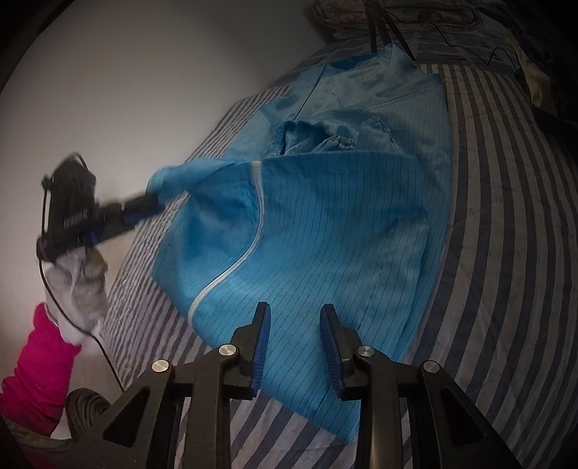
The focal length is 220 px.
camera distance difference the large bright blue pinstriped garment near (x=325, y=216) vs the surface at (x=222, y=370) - 9.3 cm
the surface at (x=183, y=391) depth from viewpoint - 6.1 cm
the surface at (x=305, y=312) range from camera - 13.0 cm
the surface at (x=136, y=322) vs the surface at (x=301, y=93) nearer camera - The surface at (x=136, y=322)
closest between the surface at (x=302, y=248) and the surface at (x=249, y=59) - The surface at (x=302, y=248)
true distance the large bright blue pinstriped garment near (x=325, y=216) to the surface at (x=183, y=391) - 14.0 cm
